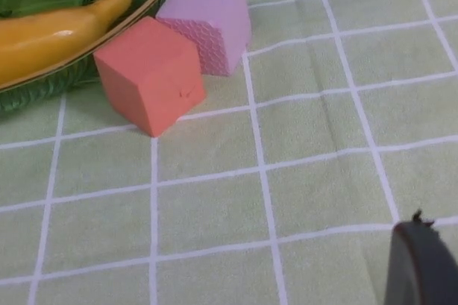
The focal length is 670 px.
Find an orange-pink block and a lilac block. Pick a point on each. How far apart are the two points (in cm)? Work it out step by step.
Orange-pink block: at (148, 60), depth ~ 30.1 cm
Lilac block: at (204, 12), depth ~ 32.2 cm
Offset in the image plane ~ 3.6 cm
Depth offset = 32.2 - 30.1 = 2.1 cm
Distance = sqrt(offset in the image plane**2 + depth offset**2) = sqrt(3.6**2 + 2.1**2) = 4.2 cm
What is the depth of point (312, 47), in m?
0.341
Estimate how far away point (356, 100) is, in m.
0.309
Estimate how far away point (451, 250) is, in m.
0.246
